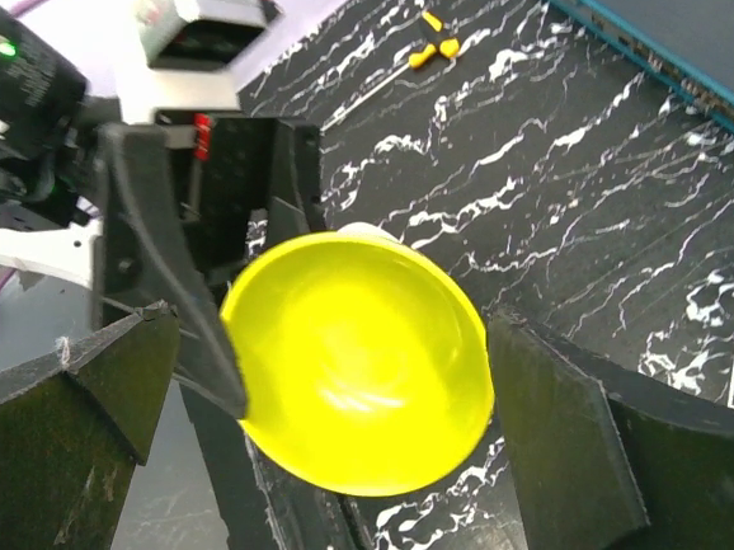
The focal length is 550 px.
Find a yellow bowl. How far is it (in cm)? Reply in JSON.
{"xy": [354, 324], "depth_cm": 24.1}
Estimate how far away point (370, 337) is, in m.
0.241
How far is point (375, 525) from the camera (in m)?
0.455
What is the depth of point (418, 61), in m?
0.625
